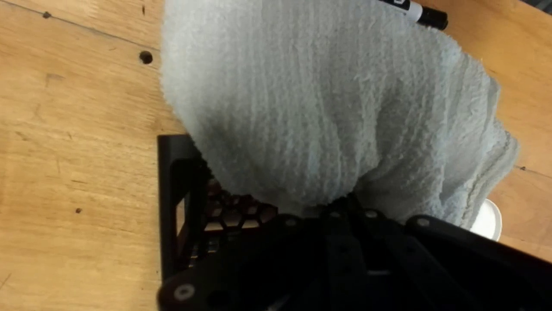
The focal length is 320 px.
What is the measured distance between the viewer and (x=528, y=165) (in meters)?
0.334

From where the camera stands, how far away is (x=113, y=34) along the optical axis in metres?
0.234

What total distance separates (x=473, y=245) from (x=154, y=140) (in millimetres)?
227

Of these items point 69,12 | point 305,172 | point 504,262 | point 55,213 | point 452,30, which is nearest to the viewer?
point 504,262

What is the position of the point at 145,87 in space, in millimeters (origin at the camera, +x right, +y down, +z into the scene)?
(-103, -55, 246)

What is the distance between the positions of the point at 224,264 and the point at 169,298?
1.9cm

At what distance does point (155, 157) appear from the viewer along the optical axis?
259 millimetres

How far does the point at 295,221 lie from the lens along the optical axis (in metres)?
0.120

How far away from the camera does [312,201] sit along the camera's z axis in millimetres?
135

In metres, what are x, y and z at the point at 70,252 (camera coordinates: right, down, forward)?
(-0.171, 0.078, 0.261)

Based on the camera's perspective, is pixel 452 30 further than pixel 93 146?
Yes

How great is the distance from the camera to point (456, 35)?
0.286m

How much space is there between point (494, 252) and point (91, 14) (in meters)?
0.275

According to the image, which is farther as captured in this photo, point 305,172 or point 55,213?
point 55,213

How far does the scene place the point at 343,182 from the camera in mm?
130

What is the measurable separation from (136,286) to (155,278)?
0.057 feet

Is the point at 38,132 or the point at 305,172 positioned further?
the point at 38,132

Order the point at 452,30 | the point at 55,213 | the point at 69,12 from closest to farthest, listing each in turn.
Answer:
the point at 69,12 < the point at 55,213 < the point at 452,30

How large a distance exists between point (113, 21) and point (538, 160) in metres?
0.422

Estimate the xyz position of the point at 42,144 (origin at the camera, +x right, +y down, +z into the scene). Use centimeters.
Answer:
(-17.9, -0.9, 24.0)

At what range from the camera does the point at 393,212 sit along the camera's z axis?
146mm

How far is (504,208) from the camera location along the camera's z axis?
34.0 cm

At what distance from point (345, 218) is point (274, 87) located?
58mm
